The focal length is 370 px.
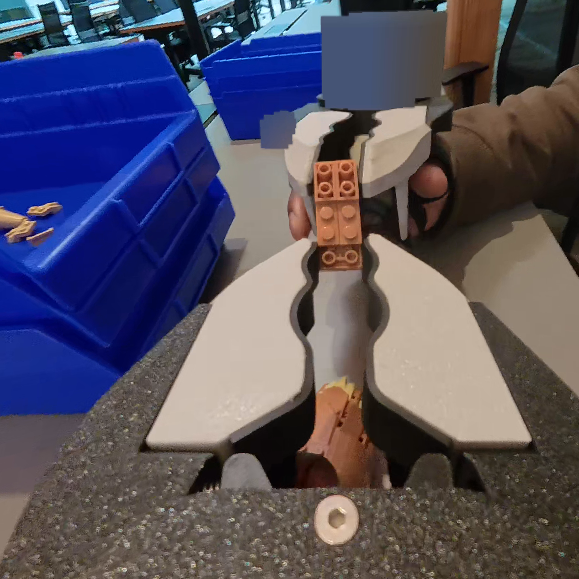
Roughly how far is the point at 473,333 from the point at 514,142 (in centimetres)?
29.9

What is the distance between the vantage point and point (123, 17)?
172.37 inches

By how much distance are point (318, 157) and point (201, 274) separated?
17.8 centimetres

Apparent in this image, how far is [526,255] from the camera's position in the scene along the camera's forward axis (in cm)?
28.2

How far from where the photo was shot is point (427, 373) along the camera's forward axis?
0.241 ft

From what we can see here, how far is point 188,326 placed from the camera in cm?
9.3

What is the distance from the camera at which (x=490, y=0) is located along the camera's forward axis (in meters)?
1.19

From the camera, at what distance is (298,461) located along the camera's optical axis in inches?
6.39

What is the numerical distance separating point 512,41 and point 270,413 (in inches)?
67.90

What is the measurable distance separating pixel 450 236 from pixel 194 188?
0.743 ft

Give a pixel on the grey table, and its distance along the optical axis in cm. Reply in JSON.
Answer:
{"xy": [495, 267], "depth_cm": 28.2}

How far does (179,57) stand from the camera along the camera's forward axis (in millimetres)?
4194

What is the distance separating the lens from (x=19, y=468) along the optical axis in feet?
0.84

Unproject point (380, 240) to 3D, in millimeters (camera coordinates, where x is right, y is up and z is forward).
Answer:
(31, 17, 117)

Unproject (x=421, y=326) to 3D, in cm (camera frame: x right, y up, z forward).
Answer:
(3.2, -0.9, 8.4)

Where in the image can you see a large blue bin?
[68, 210]
